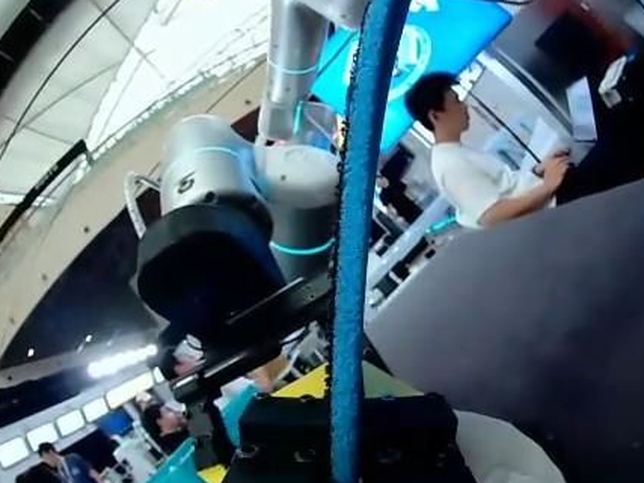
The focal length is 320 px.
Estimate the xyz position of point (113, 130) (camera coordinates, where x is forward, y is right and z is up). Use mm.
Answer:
(5282, -4341, 2248)

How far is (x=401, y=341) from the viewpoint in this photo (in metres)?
0.56

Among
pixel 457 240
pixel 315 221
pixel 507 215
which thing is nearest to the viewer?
pixel 315 221

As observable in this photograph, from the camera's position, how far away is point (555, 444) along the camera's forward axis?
0.413ft

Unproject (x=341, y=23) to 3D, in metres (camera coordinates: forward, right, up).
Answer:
(0.327, 0.019, 0.269)

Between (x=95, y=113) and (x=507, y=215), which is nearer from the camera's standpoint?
(x=507, y=215)

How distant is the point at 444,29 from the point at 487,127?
193.2 cm

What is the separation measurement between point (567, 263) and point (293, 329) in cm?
29.6

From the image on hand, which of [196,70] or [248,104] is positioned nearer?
[196,70]

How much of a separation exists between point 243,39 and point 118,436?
7805 mm

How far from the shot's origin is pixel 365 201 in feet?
0.19

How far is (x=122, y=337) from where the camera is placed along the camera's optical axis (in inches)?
234.56

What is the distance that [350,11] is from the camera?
30.9 centimetres

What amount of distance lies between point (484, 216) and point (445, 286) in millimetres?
489

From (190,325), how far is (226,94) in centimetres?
652.9

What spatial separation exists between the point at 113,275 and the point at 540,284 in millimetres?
7454

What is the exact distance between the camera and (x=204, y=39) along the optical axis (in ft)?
15.21

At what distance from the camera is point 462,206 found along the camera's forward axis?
40.75 inches

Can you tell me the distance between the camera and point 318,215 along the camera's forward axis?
331 millimetres

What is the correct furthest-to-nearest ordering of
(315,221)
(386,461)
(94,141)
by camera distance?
(94,141), (315,221), (386,461)

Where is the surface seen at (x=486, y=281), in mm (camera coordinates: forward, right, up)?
(447, 254, -63)

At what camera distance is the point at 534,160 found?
1569mm

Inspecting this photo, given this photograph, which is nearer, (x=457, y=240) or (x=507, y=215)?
(x=457, y=240)
